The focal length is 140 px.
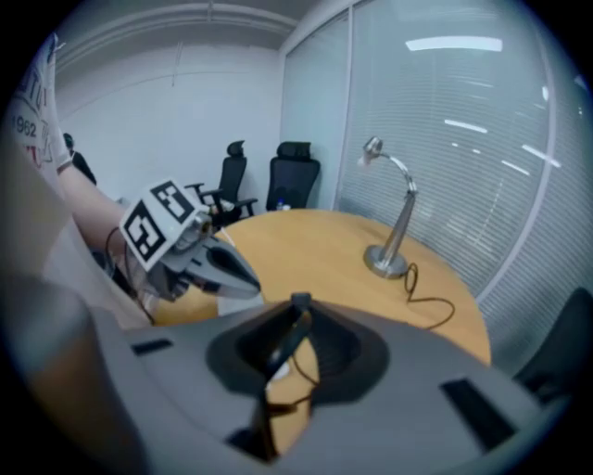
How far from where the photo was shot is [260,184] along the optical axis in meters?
1.90

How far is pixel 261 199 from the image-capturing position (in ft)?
6.65

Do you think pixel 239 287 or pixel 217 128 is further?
pixel 217 128

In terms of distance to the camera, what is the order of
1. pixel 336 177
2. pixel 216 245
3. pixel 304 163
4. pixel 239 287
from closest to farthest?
pixel 239 287 → pixel 216 245 → pixel 336 177 → pixel 304 163

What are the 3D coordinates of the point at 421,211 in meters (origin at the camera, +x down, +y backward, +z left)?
(-0.105, -0.554, -0.596)

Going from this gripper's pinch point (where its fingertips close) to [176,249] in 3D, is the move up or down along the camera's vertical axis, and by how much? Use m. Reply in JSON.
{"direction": "up", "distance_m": 0.034}

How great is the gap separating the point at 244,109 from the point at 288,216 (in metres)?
1.72

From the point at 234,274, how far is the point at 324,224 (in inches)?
20.68

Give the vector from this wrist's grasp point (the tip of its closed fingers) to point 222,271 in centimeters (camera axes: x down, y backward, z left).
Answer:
(-0.3, -5.6, 9.3)

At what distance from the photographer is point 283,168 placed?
1.23 m

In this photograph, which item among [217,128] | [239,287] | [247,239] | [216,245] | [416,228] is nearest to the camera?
[239,287]

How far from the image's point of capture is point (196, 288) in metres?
0.28

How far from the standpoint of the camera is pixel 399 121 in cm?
50.5

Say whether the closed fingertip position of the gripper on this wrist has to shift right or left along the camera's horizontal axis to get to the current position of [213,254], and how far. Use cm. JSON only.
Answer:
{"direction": "left", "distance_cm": 12.1}

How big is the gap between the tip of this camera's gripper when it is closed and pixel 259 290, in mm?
101

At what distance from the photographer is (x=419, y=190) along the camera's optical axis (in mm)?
540

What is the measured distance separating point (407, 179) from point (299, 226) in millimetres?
430

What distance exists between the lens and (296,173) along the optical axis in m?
1.17

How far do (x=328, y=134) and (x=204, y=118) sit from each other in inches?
59.98

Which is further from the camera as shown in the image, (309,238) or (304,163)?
(304,163)

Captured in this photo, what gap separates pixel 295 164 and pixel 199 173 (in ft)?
4.29

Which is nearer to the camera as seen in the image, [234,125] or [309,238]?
[309,238]

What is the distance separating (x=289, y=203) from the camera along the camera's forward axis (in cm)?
127.0

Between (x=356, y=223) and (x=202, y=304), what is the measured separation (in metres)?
0.70

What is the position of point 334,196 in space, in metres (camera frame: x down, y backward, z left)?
(-0.282, -1.045, -0.270)

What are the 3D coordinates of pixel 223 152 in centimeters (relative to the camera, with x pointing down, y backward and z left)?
(-102.1, -150.2, 97.7)

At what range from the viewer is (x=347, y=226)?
2.109 feet
